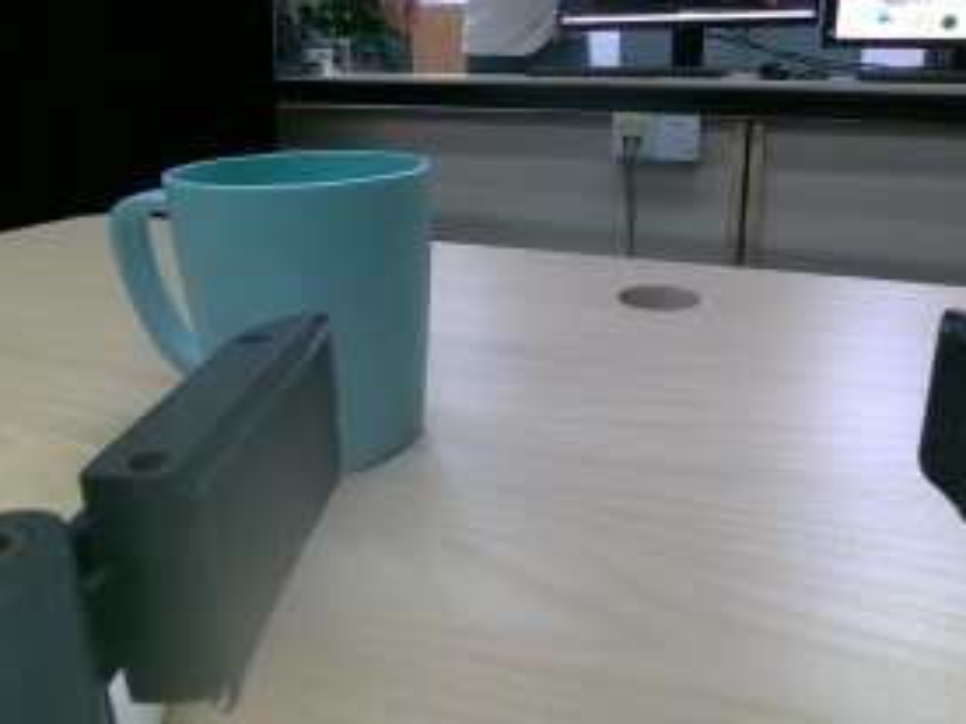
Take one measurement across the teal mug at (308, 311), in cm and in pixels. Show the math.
Actual size ~ 10.5 cm
Opposite edges: (138, 311), (428, 311)
Size in pixels = 428 - 138 = 290 px
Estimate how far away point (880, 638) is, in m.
0.19
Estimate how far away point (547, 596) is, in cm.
20.1
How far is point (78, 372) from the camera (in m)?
0.34
